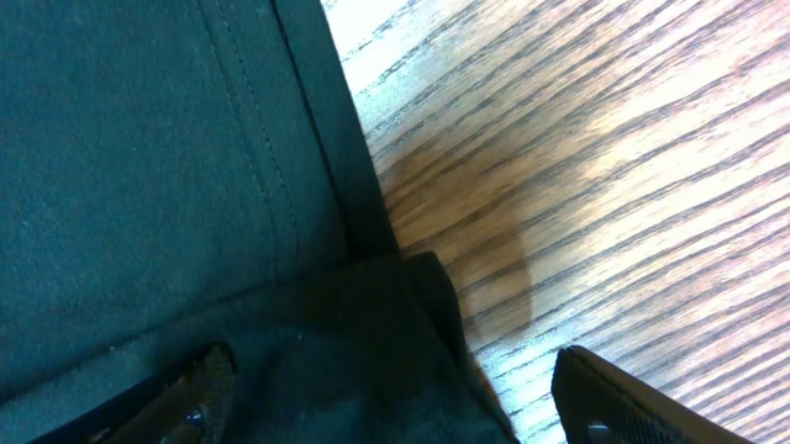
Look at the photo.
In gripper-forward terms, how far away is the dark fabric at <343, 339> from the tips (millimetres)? 16 mm.
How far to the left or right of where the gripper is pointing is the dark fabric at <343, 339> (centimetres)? Left 1.3 cm.
